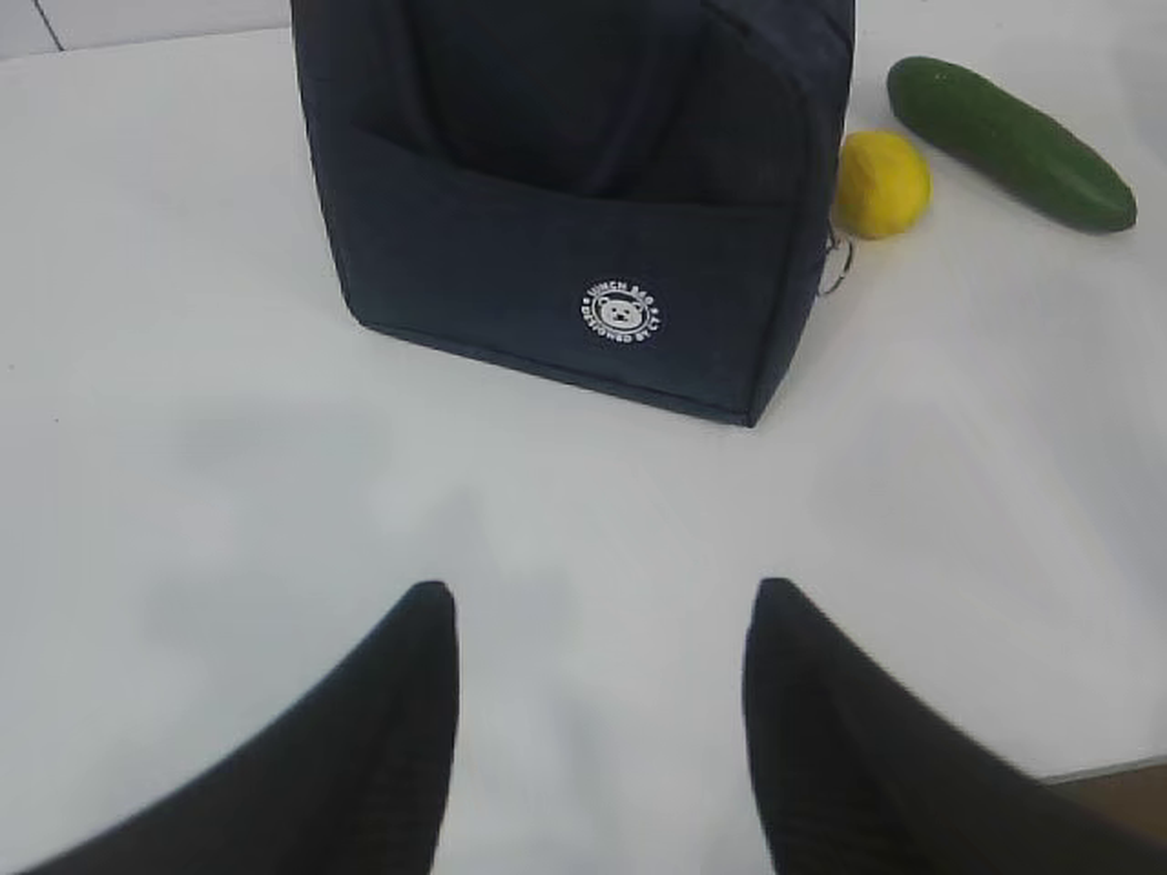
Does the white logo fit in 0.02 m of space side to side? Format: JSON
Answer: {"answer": false}
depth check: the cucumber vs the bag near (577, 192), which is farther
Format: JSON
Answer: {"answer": "cucumber"}
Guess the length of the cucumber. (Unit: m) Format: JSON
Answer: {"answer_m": 0.166}
